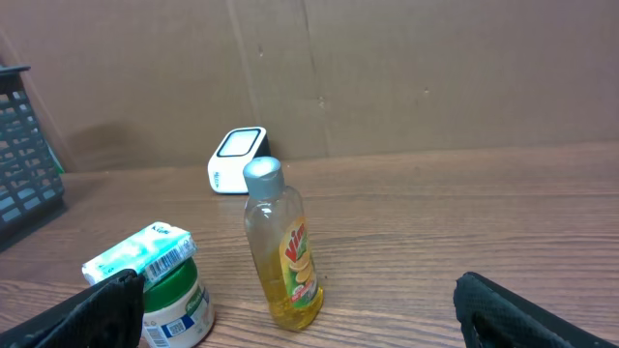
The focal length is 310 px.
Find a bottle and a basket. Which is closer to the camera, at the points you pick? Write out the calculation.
Bottle: pixel (276, 228), depth ≈ 25.4 cm
Basket: pixel (31, 184), depth ≈ 57.1 cm
Depths: 25.4 < 57.1
Closer to the camera: bottle
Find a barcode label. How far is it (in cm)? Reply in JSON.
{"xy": [153, 334], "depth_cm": 27.7}
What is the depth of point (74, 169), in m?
0.888
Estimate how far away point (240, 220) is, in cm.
48.9
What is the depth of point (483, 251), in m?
0.340
